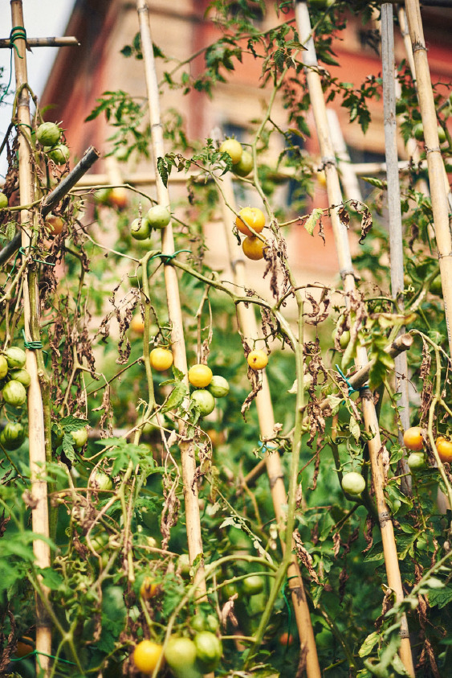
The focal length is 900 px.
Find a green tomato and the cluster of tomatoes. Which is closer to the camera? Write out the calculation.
Green tomato: at (208, 651), depth ≈ 103.5 cm
Cluster of tomatoes: at (246, 215), depth ≈ 128.0 cm
Comparison: 103.5 < 128.0
Answer: green tomato
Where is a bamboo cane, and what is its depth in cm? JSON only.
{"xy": [270, 459], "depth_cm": 146.5}
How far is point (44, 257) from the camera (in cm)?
126.0
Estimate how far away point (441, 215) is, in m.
1.316
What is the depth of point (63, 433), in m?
1.262
